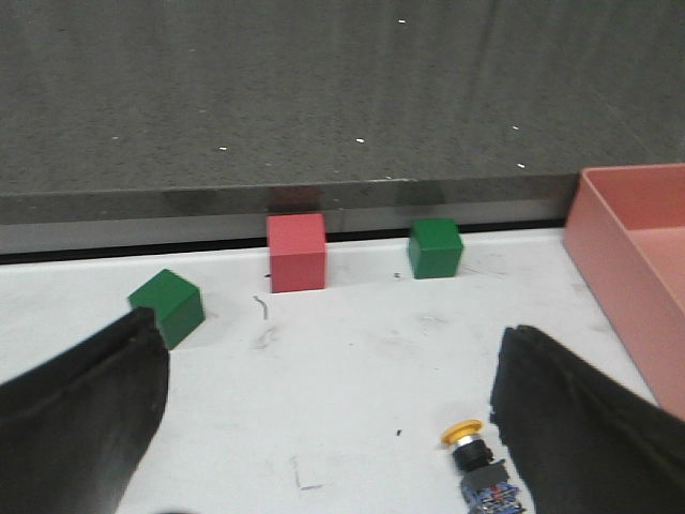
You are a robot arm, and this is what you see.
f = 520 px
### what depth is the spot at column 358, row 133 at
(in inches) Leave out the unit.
24.8

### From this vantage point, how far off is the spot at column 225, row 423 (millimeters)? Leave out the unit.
463

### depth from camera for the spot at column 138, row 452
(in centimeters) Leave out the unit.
9.7

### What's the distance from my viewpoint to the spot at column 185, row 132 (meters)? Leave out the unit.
0.612

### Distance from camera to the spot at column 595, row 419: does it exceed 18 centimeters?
no

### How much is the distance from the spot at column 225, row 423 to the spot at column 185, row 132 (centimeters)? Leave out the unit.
33.1

